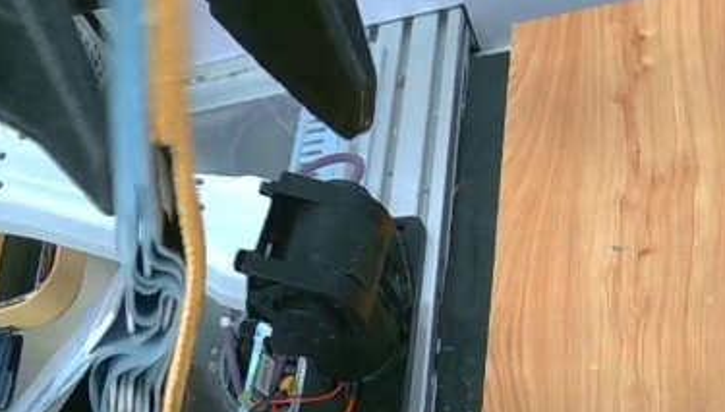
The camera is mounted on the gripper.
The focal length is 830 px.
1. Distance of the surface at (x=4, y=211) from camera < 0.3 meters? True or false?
false
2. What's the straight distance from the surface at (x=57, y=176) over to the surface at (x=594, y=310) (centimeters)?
32.3 centimeters
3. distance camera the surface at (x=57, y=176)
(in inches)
17.4 inches
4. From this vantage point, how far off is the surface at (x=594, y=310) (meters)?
0.525 meters
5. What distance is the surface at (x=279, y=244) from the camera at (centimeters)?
44.6 centimeters
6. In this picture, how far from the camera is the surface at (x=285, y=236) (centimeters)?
44.7 centimeters
